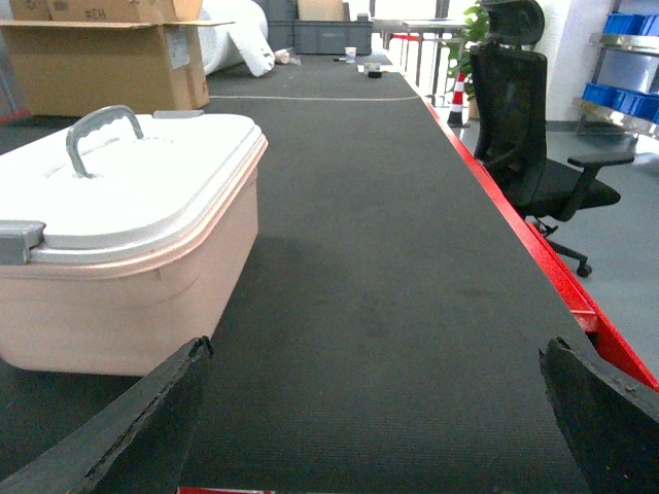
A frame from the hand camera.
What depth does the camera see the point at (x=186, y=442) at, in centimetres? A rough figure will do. 9
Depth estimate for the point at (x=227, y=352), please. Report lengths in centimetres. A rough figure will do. 41
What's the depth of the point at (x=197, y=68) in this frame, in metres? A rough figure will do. 1.29
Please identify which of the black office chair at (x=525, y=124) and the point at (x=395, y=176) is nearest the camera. point at (x=395, y=176)
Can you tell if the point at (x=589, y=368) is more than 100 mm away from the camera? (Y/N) N
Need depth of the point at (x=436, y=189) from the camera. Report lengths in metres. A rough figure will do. 0.77
